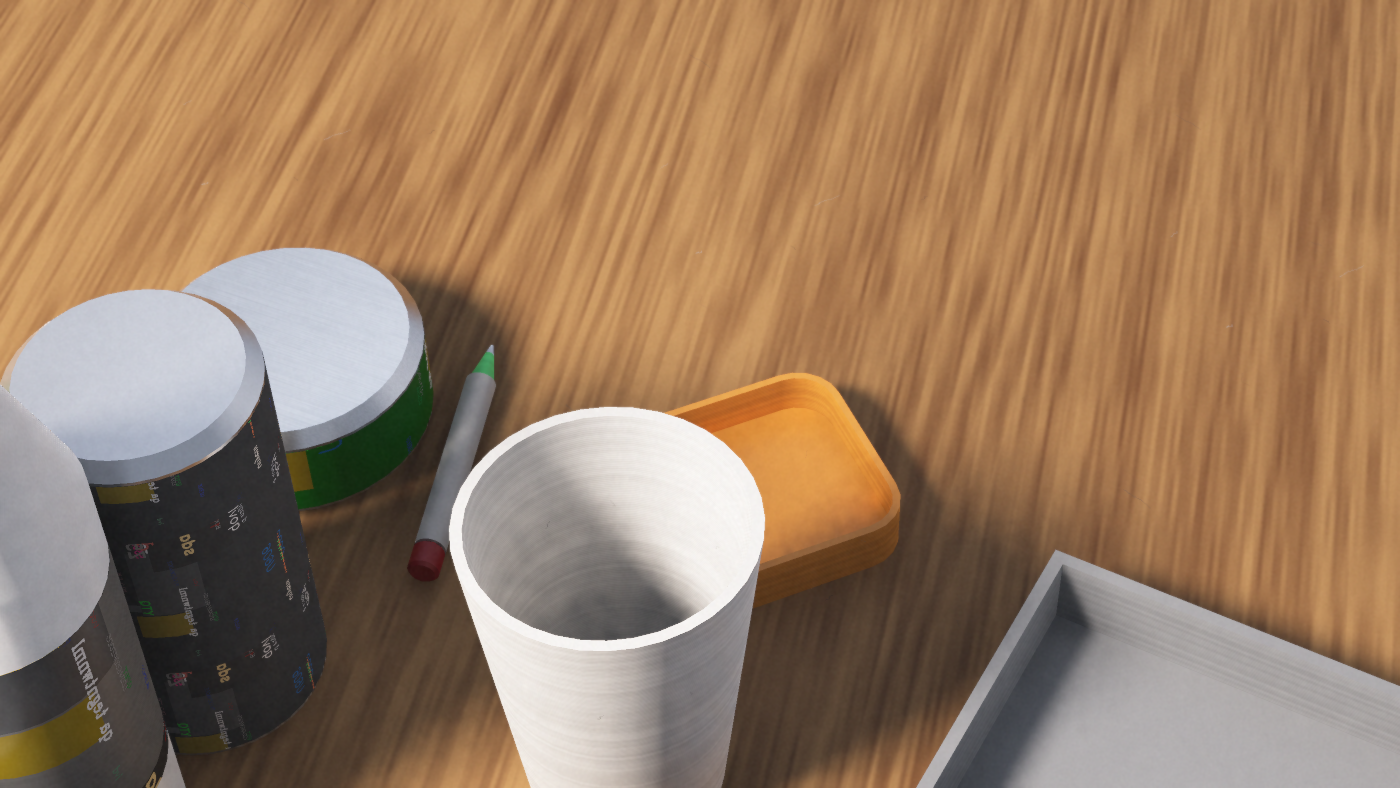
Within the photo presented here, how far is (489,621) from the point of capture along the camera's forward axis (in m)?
0.581

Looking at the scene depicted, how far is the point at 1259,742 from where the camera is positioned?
2.192ft

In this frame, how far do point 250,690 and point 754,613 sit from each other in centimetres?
14.5

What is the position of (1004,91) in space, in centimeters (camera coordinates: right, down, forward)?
(10.6, -10.5, 85.8)

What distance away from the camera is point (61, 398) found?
23.73 inches

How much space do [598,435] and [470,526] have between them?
0.138 feet

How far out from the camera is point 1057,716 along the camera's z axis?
676 mm

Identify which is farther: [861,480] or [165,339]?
[861,480]

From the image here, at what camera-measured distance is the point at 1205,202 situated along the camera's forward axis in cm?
81.7

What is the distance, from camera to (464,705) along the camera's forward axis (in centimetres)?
68.7

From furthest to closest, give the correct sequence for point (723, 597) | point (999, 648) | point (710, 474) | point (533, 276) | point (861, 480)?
point (533, 276), point (861, 480), point (999, 648), point (710, 474), point (723, 597)

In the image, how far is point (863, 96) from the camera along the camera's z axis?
2.814 feet

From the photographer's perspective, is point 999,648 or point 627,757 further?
point 999,648

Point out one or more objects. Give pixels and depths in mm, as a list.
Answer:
- pen (453,470): 733 mm
- cup (607,570): 655 mm

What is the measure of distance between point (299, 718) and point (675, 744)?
0.417 feet

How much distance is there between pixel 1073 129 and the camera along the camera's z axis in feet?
2.767

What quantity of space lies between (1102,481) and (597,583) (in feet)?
0.556

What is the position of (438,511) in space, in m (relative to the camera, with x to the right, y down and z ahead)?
(-0.077, 0.034, 0.722)
